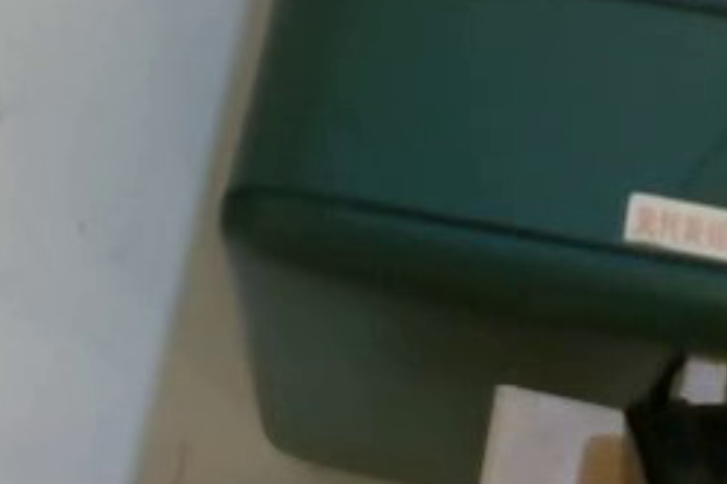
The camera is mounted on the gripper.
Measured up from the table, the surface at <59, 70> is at 0.000 m.
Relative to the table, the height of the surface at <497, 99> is 0.157 m.
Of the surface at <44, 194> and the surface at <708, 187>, the surface at <708, 187> is higher.
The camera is 0.354 m above the table.
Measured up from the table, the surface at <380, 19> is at 0.157 m.
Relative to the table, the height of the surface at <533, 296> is 0.153 m.
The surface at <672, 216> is 0.157 m above the table.
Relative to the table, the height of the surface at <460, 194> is 0.157 m.
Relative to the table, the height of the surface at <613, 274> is 0.156 m.
